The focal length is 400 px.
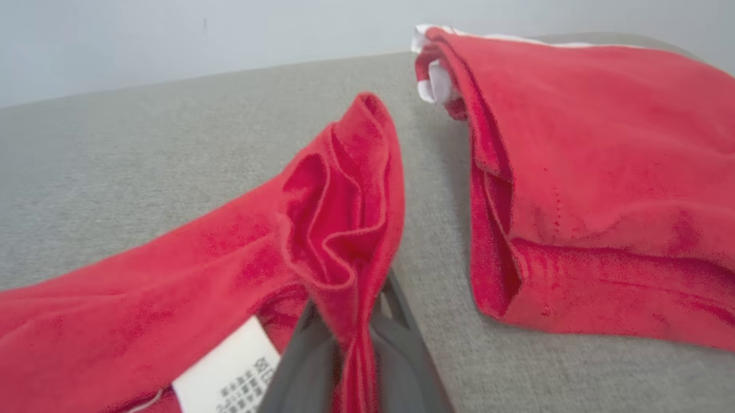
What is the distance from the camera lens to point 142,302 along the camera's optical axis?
4.68 inches

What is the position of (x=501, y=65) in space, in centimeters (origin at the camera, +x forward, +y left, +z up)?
(13.8, -4.6, 4.9)

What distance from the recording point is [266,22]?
45.2 centimetres

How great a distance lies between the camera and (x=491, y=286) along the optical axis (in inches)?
5.17

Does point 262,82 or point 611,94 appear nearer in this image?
point 611,94

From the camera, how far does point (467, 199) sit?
6.75 inches

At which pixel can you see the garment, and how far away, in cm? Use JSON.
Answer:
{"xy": [58, 318], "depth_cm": 11.3}

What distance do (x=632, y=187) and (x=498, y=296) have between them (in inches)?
2.04

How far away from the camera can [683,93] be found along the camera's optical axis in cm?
16.1

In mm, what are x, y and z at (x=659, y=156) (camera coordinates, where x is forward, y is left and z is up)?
(126, -94, 16)

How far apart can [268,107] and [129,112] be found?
9.7cm

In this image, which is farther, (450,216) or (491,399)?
(450,216)

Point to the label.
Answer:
(227, 397)

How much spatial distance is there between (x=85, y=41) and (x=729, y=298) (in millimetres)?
603

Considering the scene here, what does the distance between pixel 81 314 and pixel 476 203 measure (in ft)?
0.420

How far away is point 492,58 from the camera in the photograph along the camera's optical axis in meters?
0.141

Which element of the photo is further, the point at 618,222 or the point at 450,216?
the point at 450,216

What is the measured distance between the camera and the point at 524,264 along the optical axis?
116 millimetres

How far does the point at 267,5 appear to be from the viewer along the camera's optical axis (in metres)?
0.441
